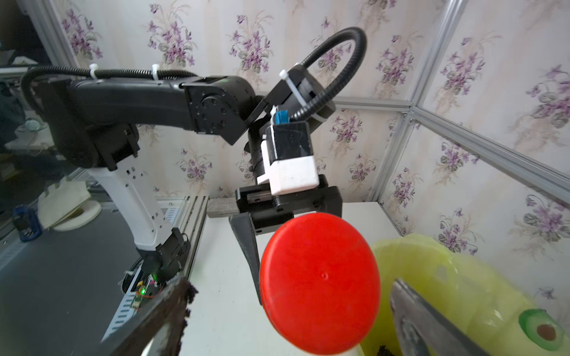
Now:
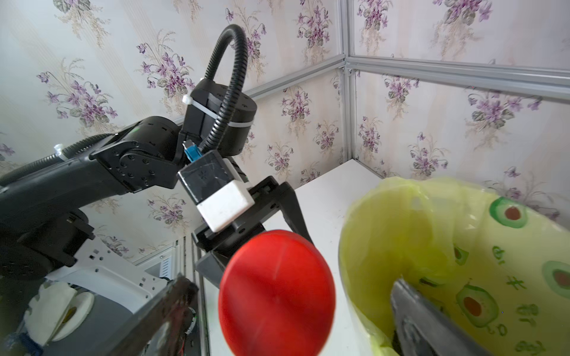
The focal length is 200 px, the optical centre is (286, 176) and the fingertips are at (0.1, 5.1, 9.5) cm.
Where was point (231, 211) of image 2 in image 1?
[301, 181]
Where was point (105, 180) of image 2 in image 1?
[180, 111]
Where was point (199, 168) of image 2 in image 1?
[289, 131]
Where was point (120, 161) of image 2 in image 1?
[203, 101]
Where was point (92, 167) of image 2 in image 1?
[177, 95]
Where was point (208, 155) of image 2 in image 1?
[300, 124]
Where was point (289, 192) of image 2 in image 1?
[336, 198]
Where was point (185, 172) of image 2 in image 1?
[276, 128]
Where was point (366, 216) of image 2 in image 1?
[387, 259]
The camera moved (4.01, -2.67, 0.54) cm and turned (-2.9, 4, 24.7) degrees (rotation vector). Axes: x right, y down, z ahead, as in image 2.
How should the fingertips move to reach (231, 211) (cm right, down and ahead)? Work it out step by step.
Match in image 1: (301, 181)
Lens distortion: small
With the camera's turn undone = (301, 181) rotated by (2.9, -4, -24.7) degrees = (286, 167)
Disparity in x = 286 - 231 = 55 px
Pixels from centre = 286 - 286 = 0 px
Depth = (focal length × move right - pixels from centre × move ahead) / disparity = (200 × 4.01 - 0 × 0.54) / 55 = (802 - 0) / 55 = 802 / 55 = 14.6 cm
Right of the camera ≈ -4.1 cm
Down from the camera ≈ 2.4 cm
Offset = (right, down, depth) - fingertips = (-4.1, 2.4, 14.6) - (0.1, 5.1, 9.5) = (-4.2, -2.7, 5.1) cm
Between the fingers? no
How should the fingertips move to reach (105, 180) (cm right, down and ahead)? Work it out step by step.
Match in image 1: (180, 111)
Lens distortion: small, but non-square pixels can throw off triangulation
Depth by eye ≈ 23.3 cm
Right of the camera = (x - centre x) × depth / focal length = (105 - 286) × 23.3 / 200 = -21.1 cm
Down from the camera = (y - centre y) × depth / focal length = (180 - 176) × 23.3 / 200 = 0.5 cm
Offset = (right, down, depth) - fingertips = (-21.1, 0.5, 23.3) - (0.1, 5.1, 9.5) = (-21.2, -4.6, 13.8) cm
Between the fingers? no
